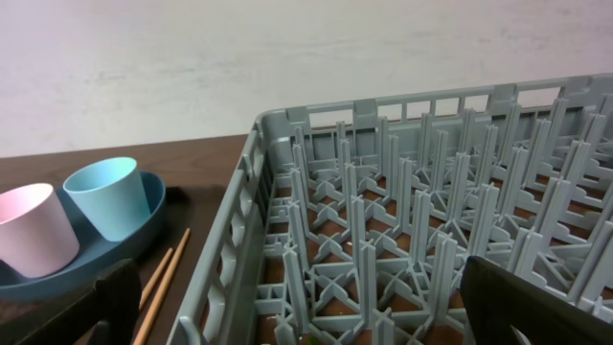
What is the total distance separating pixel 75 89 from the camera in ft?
1.944

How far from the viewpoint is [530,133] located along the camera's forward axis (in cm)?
41.8

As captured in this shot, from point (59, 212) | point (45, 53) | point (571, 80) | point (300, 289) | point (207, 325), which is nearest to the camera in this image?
point (207, 325)

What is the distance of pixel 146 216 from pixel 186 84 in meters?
0.291

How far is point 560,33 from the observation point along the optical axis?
0.500 meters

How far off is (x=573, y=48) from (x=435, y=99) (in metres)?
0.310

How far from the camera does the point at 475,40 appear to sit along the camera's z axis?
1.681 ft

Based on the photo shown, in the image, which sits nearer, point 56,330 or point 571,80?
point 56,330

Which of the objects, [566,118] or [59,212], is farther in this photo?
[566,118]

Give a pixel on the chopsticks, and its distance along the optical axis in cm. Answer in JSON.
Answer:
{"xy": [164, 278], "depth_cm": 32.5}

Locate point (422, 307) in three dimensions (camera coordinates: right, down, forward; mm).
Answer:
(98, 112, 254)

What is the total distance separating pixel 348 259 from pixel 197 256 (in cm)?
16.8

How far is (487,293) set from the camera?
7.9cm

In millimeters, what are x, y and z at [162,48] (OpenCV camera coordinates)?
(-250, -217, 545)

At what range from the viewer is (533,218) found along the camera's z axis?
32.8 centimetres

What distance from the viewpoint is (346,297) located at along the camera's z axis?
0.874 ft

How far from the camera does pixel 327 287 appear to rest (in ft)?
0.889

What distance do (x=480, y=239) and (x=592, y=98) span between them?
0.974 feet
